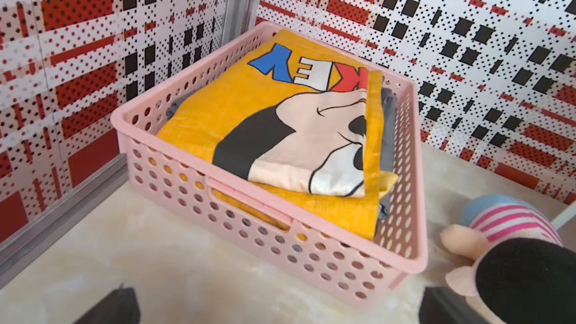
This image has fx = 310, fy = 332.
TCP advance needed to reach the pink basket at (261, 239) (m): 0.12
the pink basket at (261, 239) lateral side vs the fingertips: left
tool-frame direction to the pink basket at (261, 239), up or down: down
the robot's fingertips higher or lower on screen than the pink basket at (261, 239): lower
